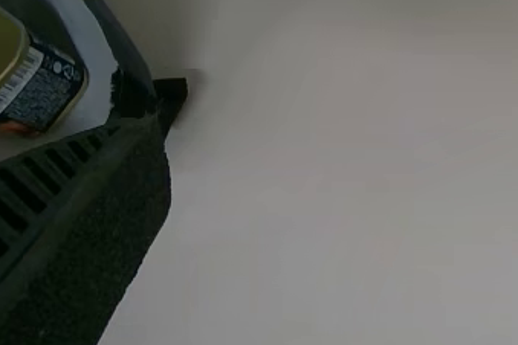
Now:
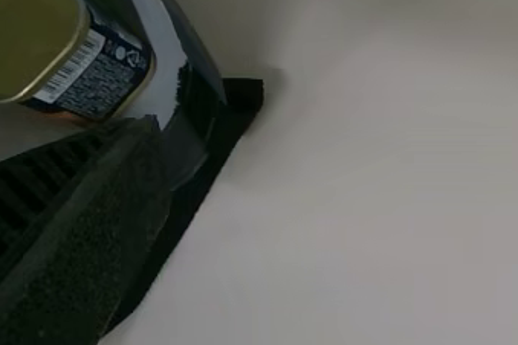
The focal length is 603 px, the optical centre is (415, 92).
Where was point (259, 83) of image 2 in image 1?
[182, 81]
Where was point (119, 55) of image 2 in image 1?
[57, 69]
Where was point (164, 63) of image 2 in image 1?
[95, 74]
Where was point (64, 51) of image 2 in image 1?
[9, 67]
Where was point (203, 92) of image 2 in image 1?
[134, 93]
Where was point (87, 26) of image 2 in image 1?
[28, 45]
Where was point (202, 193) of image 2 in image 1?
hidden
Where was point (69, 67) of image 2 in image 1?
[14, 81]
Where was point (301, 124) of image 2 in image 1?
[222, 111]
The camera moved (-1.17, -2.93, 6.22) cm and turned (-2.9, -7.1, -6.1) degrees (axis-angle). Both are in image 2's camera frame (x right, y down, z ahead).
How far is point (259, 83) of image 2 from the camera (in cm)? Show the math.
Same point in image 1: (182, 81)
Lens distortion: small
Corrected for the turn = (182, 81) rotated by (2.9, 7.1, 6.1) degrees = (268, 31)
Shift in y = 31 - 83 = -52 px
Pixels from centre = 31 - 92 = -61 px
Depth = (focal length · move down - pixels from centre · move ahead) / shift = (603 · (-2.93) - (-61) · 6.22) / (-52) = (-1766.79 - (-379.42)) / (-52) = -1387.37 / (-52) = 26.7 cm
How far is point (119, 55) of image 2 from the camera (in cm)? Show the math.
Same point in image 1: (57, 69)
Lens distortion: small
Corrected for the turn = (57, 69) rotated by (2.9, 7.1, 6.1) degrees = (156, 9)
Shift in y = 9 - 55 = -46 px
Pixels from centre = 9 - 92 = -83 px
Depth = (focal length · move down - pixels from centre · move ahead) / shift = (603 · (-2.93) - (-83) · 6.22) / (-46) = (-1766.79 - (-516.26)) / (-46) = -1250.53 / (-46) = 27.2 cm
